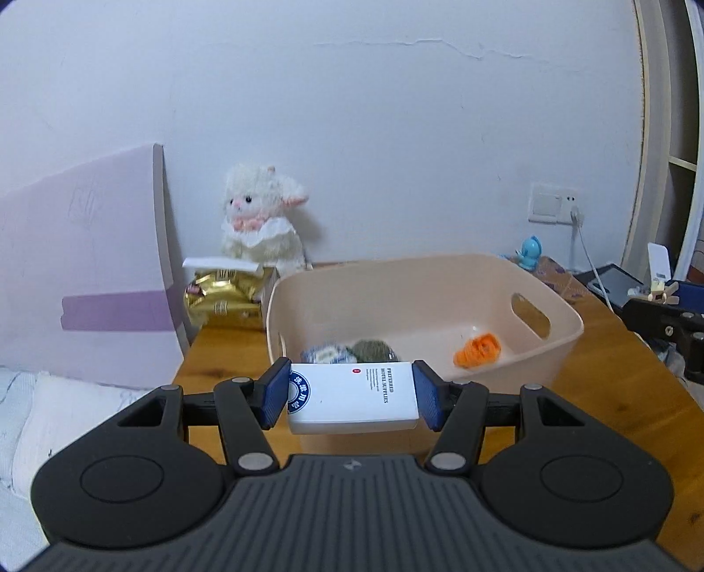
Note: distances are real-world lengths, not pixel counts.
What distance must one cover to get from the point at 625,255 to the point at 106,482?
1106mm

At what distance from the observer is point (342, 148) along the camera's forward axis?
1.931ft

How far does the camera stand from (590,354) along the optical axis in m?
0.39

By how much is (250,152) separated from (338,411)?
1.895ft

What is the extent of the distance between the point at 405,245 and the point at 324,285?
13.55 inches

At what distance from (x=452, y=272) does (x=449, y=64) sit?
426 millimetres

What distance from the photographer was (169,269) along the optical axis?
1.989 ft

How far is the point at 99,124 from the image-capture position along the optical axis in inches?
19.59

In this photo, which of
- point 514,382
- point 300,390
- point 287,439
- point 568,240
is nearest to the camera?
point 300,390

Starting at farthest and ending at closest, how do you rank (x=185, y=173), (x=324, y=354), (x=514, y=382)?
(x=185, y=173)
(x=324, y=354)
(x=514, y=382)

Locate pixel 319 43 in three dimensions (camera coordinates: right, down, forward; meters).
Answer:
(-0.062, -0.451, 0.487)

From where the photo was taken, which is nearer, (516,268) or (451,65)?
(516,268)

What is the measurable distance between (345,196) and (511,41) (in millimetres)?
502

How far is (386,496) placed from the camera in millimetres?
51

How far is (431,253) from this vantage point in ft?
2.29

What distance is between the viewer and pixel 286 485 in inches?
2.08

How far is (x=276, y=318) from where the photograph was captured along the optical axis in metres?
0.33

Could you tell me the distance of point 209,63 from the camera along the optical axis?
0.48 meters

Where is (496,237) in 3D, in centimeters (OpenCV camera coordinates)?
(32.5, -11.1, 69.1)

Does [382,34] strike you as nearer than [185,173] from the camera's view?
Yes

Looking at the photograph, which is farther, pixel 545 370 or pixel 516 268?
pixel 516 268

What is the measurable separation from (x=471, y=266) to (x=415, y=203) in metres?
0.27

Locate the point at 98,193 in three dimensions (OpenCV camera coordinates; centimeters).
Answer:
(-53.7, -19.6, 52.0)
